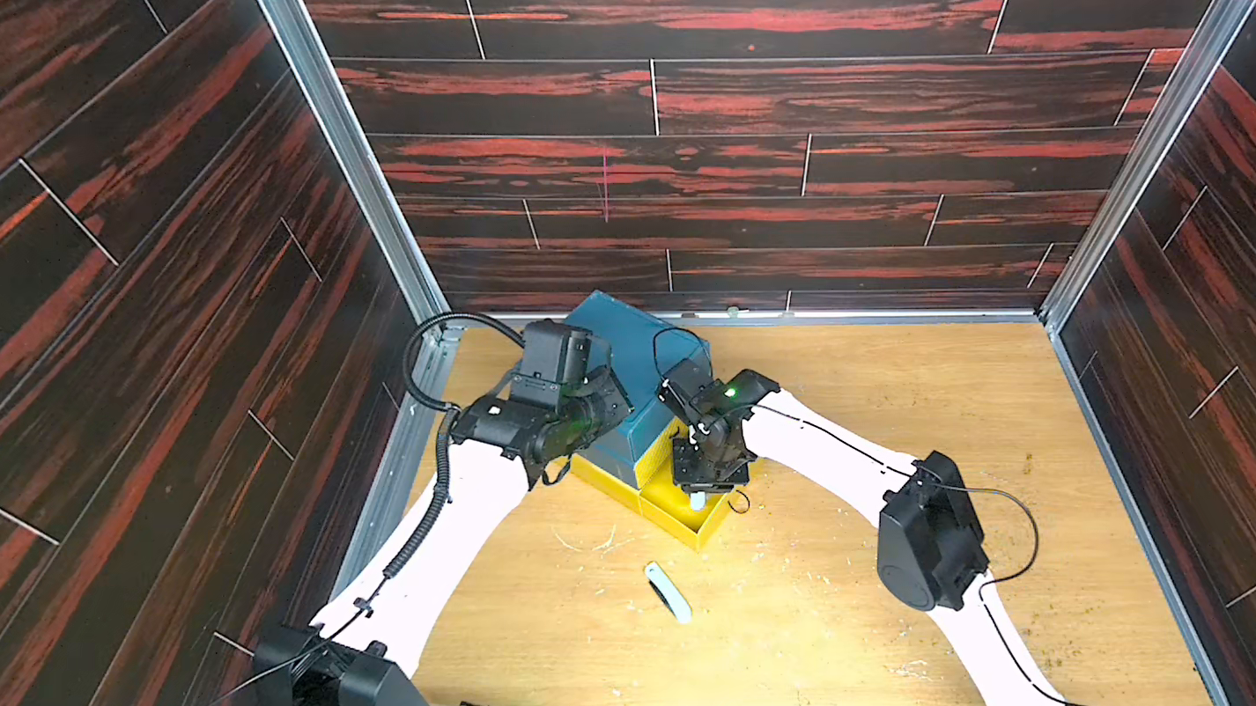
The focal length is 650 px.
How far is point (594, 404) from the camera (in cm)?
70.1
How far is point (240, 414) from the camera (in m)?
0.768
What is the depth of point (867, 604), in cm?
89.0
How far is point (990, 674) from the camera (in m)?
0.621
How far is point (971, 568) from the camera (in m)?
0.623
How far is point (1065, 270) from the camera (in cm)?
117.8
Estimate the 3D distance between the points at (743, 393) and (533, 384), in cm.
22.6
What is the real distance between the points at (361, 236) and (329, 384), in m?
0.250
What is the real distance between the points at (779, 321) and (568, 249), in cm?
42.0
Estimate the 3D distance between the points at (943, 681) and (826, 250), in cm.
70.3
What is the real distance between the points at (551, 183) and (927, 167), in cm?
59.0
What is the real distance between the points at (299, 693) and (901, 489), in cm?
48.6
